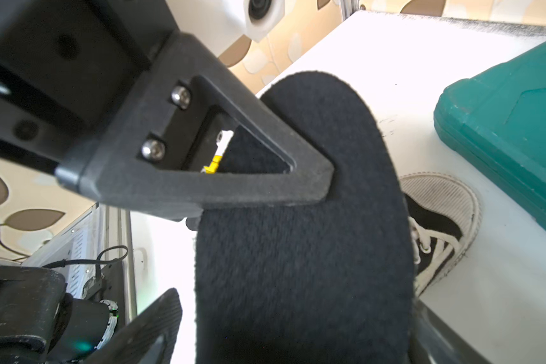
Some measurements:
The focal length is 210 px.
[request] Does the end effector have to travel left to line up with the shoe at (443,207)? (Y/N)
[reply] N.
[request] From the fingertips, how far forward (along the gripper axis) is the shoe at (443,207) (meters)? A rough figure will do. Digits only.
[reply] 0.11
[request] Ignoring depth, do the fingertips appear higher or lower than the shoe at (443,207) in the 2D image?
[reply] Lower.
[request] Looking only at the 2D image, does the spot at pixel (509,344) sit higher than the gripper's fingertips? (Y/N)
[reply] N.
